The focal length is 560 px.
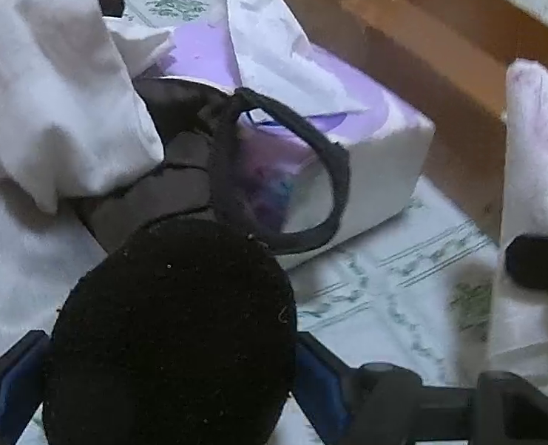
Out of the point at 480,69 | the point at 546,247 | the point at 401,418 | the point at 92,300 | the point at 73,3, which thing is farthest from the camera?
the point at 480,69

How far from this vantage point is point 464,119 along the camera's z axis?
28.9 cm

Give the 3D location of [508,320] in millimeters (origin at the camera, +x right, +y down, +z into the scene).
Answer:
(87, 35, 187)

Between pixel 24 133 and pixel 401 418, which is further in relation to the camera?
pixel 24 133

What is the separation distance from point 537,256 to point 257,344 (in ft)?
0.343

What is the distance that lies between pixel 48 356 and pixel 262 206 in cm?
11.7

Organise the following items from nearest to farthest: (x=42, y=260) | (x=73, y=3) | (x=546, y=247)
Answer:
1. (x=546, y=247)
2. (x=73, y=3)
3. (x=42, y=260)

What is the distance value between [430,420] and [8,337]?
16.5cm

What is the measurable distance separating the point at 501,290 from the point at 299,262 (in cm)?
9.4

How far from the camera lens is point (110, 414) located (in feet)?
0.405

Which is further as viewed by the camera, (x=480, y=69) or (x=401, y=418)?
(x=480, y=69)

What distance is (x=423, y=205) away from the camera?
1.006 feet

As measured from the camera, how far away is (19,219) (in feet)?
0.716

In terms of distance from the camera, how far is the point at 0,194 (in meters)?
0.219

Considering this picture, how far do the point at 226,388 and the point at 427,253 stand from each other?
17.9cm

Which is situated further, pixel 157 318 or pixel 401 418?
pixel 157 318

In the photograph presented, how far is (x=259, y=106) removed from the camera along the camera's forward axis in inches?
8.13

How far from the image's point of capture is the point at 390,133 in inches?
9.30

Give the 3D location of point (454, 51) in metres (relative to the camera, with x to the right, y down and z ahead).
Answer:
(0.171, -0.154, 0.474)

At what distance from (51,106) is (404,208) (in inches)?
7.59

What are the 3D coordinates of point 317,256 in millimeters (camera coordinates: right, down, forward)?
(21, 16, 262)

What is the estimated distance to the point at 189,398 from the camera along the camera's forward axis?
12.7cm

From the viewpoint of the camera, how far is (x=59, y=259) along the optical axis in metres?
0.216
